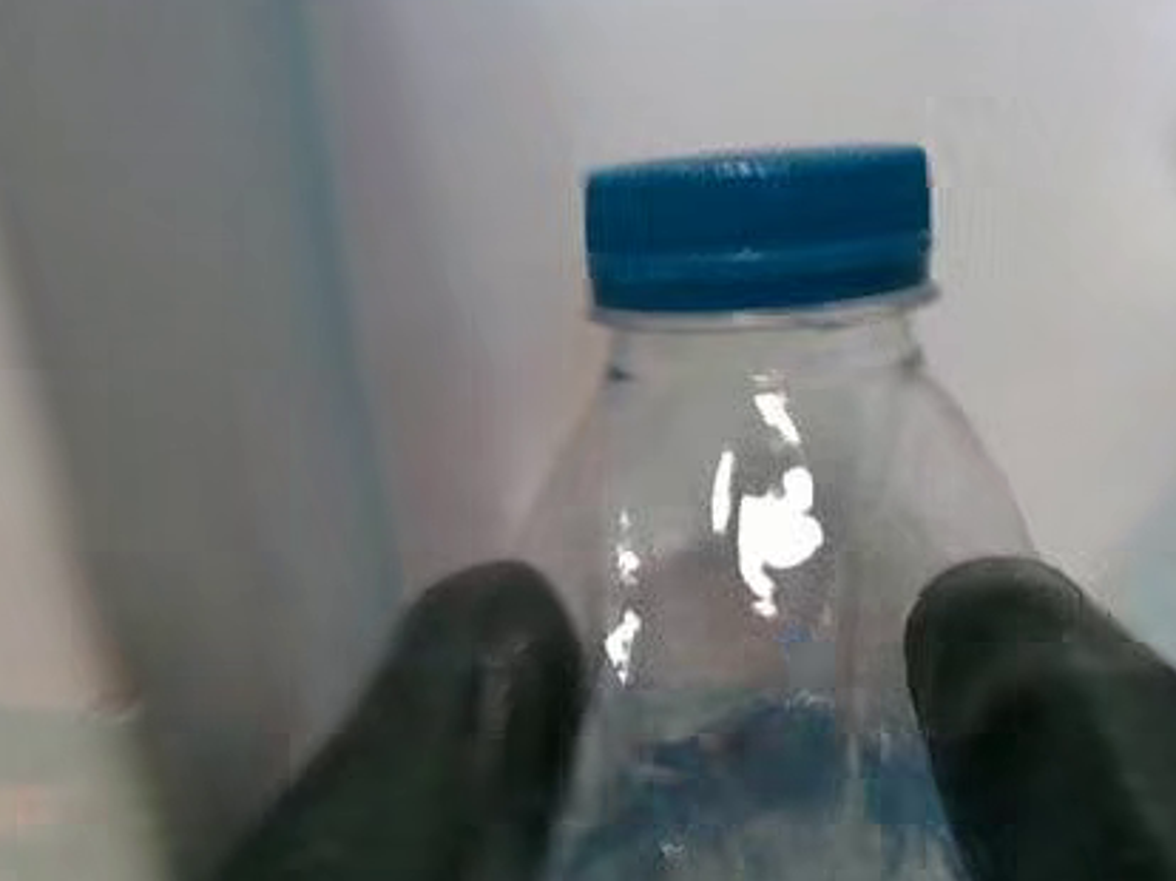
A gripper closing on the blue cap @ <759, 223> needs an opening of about 1.2 cm.
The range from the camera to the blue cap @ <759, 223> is 8.9 cm.
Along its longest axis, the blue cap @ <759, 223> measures 2.9 cm.
